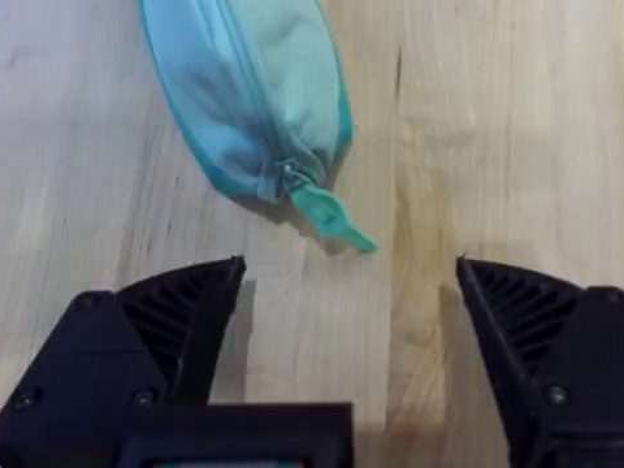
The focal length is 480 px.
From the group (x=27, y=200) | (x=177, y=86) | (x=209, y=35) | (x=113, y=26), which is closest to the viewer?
(x=209, y=35)

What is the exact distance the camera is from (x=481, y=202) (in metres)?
0.253

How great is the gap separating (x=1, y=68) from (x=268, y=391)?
0.725 feet

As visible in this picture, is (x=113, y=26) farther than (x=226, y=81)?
Yes

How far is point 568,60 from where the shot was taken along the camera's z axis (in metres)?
0.277

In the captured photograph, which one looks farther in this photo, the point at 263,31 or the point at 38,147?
the point at 38,147

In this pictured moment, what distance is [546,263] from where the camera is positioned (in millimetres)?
245

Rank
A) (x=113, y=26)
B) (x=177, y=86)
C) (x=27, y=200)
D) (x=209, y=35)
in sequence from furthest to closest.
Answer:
(x=113, y=26)
(x=27, y=200)
(x=177, y=86)
(x=209, y=35)

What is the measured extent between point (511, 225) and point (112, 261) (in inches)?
8.11

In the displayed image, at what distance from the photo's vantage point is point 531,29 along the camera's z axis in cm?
28.1

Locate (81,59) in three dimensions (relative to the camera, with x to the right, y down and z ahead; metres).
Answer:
(-0.125, -0.095, 0.267)

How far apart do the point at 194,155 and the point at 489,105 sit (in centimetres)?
16.7

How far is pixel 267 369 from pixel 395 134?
14.1 cm

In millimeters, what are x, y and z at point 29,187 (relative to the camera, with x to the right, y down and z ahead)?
(-141, -23, 249)

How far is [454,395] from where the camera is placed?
228mm

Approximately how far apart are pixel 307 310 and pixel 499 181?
0.416 ft

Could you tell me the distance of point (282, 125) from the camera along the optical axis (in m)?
0.188

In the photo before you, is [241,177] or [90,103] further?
[90,103]

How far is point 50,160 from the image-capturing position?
0.253 meters

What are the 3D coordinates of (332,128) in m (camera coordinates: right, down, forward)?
(0.009, -0.048, 0.212)

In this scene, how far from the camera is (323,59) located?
0.689 feet

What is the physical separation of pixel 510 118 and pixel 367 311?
0.139 m

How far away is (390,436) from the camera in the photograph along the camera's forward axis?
0.223 metres
